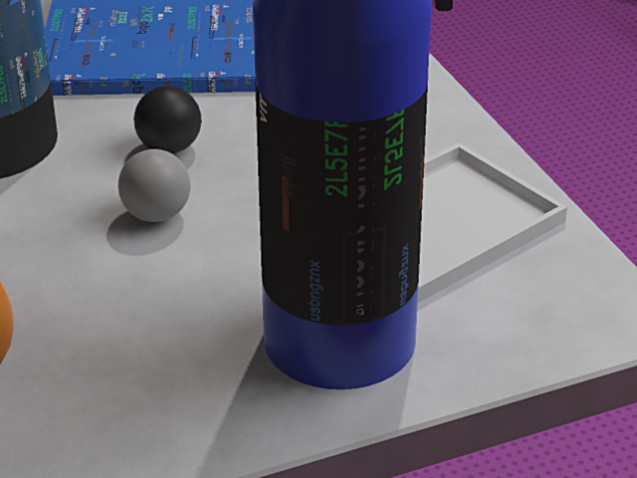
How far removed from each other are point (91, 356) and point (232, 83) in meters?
0.259

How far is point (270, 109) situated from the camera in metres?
0.634

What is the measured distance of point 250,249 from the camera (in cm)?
79.9

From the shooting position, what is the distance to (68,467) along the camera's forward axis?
66.7cm

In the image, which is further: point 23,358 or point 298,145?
point 23,358

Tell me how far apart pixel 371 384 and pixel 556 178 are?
1305 mm

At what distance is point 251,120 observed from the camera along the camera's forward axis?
2.968ft

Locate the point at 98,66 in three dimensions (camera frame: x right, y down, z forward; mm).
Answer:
(-140, -109, 938)

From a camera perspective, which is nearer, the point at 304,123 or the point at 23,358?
the point at 304,123

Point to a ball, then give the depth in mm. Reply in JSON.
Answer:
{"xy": [167, 119], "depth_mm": 848}

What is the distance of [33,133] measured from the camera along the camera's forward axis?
33.64 inches

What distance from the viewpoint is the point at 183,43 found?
96.2cm

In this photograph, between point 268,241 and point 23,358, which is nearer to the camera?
point 268,241

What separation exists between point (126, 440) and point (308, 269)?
11.5cm

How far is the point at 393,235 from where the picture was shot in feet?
2.179

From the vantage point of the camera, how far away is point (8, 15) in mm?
804

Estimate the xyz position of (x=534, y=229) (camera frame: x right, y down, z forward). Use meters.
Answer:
(0.117, -0.005, 0.802)

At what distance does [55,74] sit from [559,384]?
39.6 cm
